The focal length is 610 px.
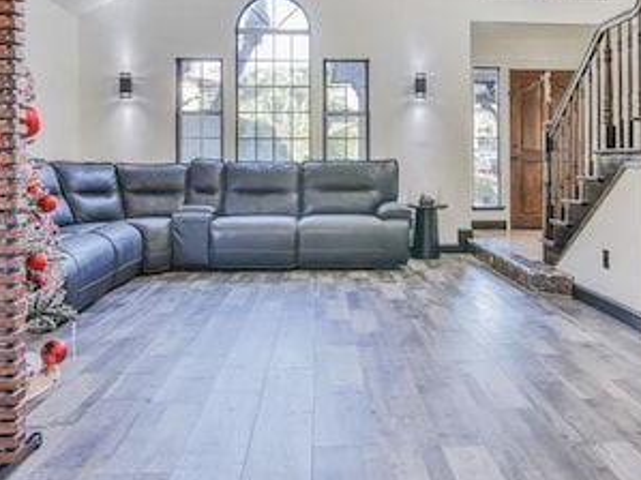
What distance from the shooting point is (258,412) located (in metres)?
2.49

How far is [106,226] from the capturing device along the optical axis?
5.28 metres

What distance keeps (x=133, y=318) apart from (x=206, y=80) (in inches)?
132

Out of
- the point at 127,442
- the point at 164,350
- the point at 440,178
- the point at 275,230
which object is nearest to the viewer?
the point at 127,442

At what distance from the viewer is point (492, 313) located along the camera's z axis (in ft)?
13.0

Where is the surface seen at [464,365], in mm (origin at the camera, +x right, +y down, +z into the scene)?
(697, 586, 2986)

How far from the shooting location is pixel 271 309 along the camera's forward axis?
4.19 metres

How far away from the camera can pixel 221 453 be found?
7.09 ft

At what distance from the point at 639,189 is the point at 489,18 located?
366cm

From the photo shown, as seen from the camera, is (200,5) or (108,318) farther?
(200,5)

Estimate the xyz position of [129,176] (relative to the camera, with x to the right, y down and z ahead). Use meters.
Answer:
(-1.90, -0.66, 6.24)

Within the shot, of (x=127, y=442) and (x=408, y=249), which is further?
(x=408, y=249)

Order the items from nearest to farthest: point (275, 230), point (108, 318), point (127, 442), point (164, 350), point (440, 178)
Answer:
point (127, 442) < point (164, 350) < point (108, 318) < point (275, 230) < point (440, 178)

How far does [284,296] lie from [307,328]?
0.92m

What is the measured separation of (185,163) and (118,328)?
3008 millimetres

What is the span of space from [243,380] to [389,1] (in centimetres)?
485

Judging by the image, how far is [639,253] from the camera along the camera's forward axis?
3.44 metres

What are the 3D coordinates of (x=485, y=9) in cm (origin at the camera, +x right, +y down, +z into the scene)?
(181, -253, 633)

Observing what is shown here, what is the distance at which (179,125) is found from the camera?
21.7ft

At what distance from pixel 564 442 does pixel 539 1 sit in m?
5.57

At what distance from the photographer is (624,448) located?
208 cm

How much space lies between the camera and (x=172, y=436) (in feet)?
7.56
